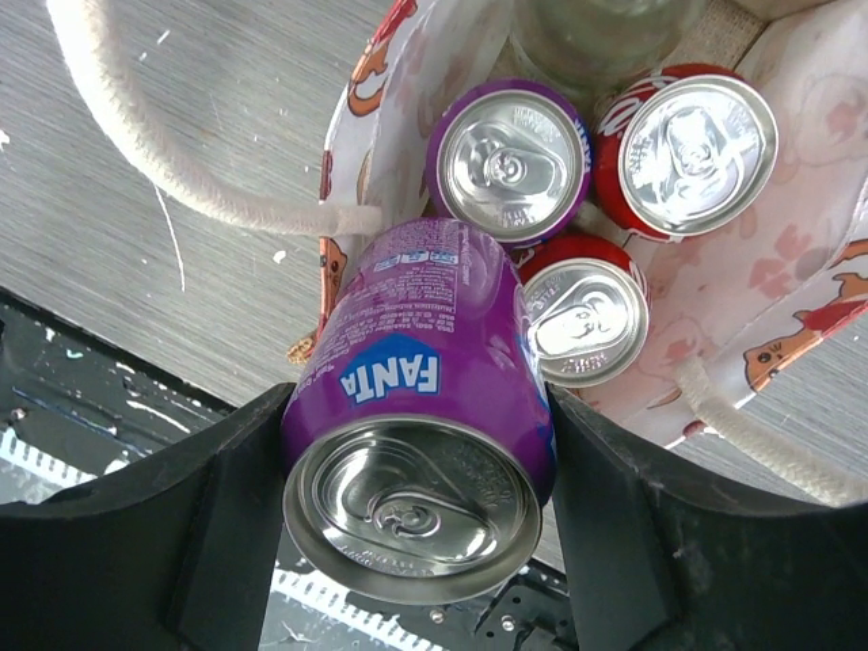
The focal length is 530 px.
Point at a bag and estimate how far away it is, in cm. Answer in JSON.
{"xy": [749, 294], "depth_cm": 21.9}
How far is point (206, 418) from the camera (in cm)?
38.2
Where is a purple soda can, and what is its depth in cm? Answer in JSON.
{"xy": [417, 426], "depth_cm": 10.1}
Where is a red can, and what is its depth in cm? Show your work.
Pixel: (688, 136)
Edges: (596, 152), (776, 152)
Apparent size = 776 - 596 = 180 px
True size ≈ 6.1 cm
Distance = focal length × true size / apparent size = 530 × 6.1 / 180 = 18.0 cm
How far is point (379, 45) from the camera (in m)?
0.16
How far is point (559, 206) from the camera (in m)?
0.20
